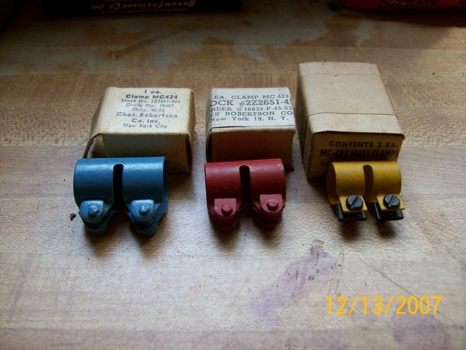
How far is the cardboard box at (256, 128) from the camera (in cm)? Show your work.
Edge pixels: (205, 128), (295, 128)
Actual size ≈ 4.9 cm
Apparent size = 295 - 205 = 90 px
Focal length ≈ 490 px
Depth = focal length × actual size / apparent size = 490 × 4.9 / 90 = 26.7 cm
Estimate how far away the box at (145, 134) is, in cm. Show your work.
Edge pixels: (89, 129), (194, 129)
Actual size ≈ 5.7 cm
Apparent size = 194 - 89 = 105 px
Depth = focal length × actual size / apparent size = 490 × 5.7 / 105 = 26.6 cm
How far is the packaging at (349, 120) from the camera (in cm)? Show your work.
Edge pixels: (320, 62), (320, 177)
Actual size ≈ 6.4 cm
Apparent size = 177 - 62 = 115 px
Depth = focal length × actual size / apparent size = 490 × 6.4 / 115 = 27.3 cm
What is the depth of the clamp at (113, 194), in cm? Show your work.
Edge pixels: (73, 196), (168, 196)
Actual size ≈ 4.4 cm
Apparent size = 168 - 73 = 95 px
Depth = focal length × actual size / apparent size = 490 × 4.4 / 95 = 22.7 cm
